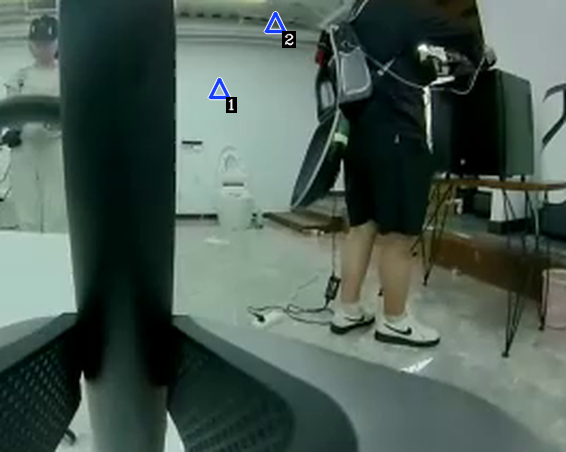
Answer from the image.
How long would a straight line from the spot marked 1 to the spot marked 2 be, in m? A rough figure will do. About 1.3 m.
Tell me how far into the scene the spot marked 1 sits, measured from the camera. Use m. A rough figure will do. About 4.1 m.
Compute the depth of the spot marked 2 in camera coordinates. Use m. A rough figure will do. About 4.1 m.
